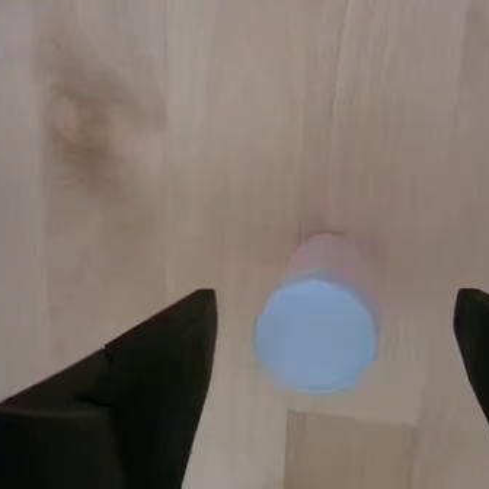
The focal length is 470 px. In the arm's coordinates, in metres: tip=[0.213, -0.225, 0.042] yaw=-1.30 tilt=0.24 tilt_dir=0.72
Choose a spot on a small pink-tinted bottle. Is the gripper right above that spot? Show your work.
Small pink-tinted bottle: pixel (316, 319)
Where the gripper would land: (332, 313)
Gap right in the picture ≈ -0.004 m
Gap up in the picture ≈ 0.000 m
Picture right, in the arm's axes = (cos(yaw), sin(yaw)) = (cos(-1.30), sin(-1.30)) = (0.267, -0.964)
Picture up, in the arm's axes = (-sin(yaw), cos(yaw)) = (0.964, 0.267)
Move = gap right * picture right + gap up * picture up = -0.004 * (0.267, -0.964) + 0.000 * (0.964, 0.267) = (-0.001, 0.004) m
Target = tip + move = (0.213, -0.225) + (-0.001, 0.004) = (0.212, -0.221) m
Length of the move = sqrt((-0.001)^2 + 0.004^2) = 0.004 m
Lined up (within 0.02 m)? 0.004 < 0.02, so yes
